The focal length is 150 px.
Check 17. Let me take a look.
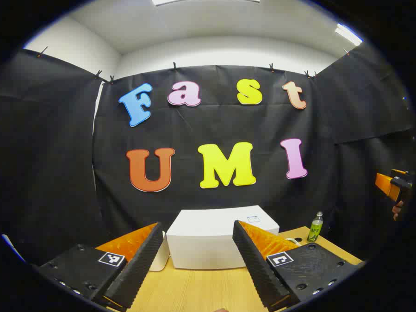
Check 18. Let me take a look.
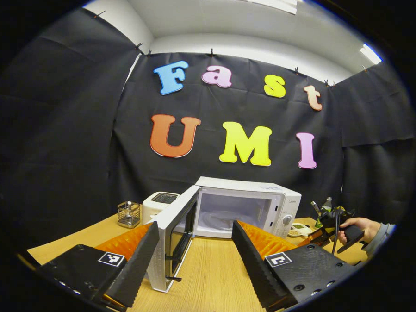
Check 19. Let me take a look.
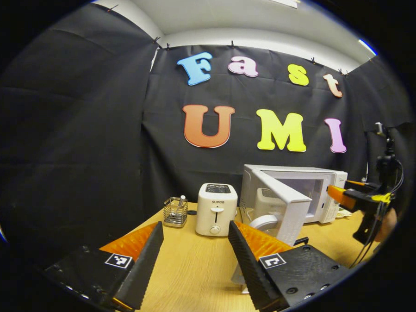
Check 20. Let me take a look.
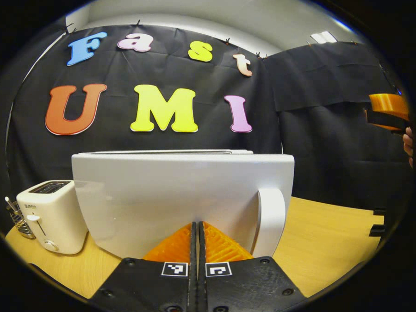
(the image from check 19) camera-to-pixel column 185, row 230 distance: 0.444 meters
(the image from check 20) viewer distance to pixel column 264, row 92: 1.029 meters
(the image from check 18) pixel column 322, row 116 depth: 0.883 meters
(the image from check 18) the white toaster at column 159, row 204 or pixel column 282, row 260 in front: pixel column 282, row 260
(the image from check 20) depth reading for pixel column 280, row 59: 0.997 meters
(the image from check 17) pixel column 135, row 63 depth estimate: 0.945 meters
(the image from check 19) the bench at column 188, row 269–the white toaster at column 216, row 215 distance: 0.201 meters
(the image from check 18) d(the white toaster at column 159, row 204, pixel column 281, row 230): 0.476 meters
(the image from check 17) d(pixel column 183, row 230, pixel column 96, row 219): 0.699 meters
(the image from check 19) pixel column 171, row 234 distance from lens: 0.407 meters
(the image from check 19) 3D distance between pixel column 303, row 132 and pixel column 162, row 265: 1.050 meters
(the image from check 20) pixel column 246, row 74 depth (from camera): 0.960 meters
